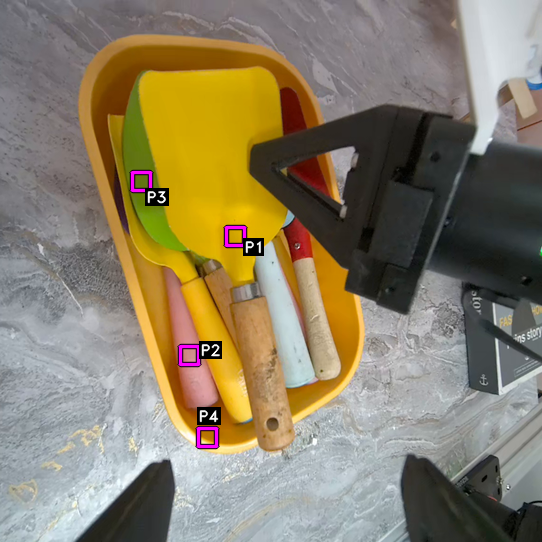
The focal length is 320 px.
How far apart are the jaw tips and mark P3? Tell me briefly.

Estimated at 14.4 centimetres.

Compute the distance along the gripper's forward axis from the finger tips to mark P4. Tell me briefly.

About 7.9 centimetres along the axis.

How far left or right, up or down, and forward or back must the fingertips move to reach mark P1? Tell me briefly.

Go 2.7 centimetres to the left, 3.8 centimetres up and 9.4 centimetres forward.

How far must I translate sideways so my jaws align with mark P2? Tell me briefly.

It comes to 6.8 centimetres to the left.

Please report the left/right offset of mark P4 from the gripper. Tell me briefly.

About 5.0 centimetres to the left.

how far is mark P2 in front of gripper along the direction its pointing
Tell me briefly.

11.7 centimetres.

